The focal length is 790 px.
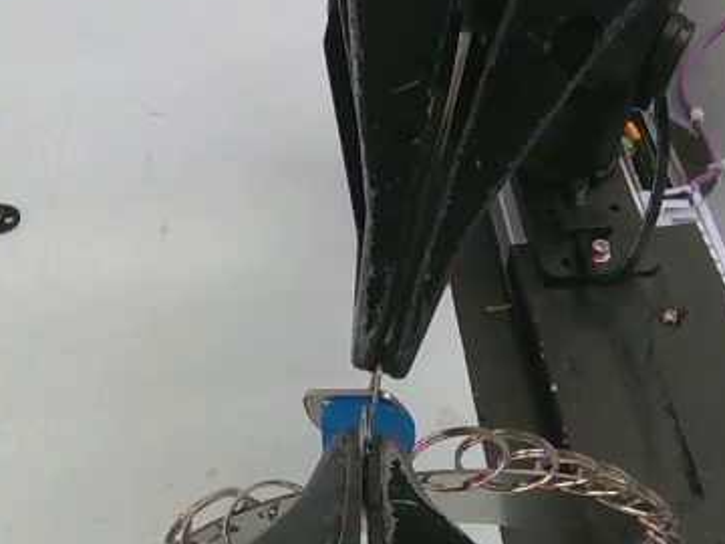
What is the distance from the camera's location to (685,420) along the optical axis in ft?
1.30

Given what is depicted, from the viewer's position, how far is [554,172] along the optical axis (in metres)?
0.49

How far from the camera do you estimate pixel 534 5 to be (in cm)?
11.8

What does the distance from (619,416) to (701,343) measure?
0.07m

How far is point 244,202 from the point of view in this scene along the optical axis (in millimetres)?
494

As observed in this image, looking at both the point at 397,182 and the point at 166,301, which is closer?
the point at 397,182

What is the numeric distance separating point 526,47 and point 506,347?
1.083 ft

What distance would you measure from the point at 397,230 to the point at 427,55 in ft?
0.10

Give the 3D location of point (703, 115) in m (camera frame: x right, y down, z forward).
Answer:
(0.233, -0.105, 0.545)

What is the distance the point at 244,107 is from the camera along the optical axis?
550 mm

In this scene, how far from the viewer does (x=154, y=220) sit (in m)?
0.48

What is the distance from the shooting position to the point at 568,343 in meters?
0.43

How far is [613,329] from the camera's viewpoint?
0.43m

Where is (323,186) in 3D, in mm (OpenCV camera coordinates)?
(-24, -53, 505)

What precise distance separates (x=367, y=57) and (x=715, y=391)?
1.148 ft

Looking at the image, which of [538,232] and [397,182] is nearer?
[397,182]

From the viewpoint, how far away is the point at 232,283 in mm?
453

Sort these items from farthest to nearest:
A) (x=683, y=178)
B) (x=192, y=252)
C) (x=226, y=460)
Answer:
(x=683, y=178), (x=192, y=252), (x=226, y=460)

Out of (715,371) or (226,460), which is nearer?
(226,460)

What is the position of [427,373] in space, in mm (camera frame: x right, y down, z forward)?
(35, 55, 419)

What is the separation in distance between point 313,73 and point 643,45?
240 mm

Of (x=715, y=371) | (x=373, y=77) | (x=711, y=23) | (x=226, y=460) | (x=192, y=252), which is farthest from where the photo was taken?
(x=711, y=23)

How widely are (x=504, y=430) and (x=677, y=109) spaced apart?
0.931ft
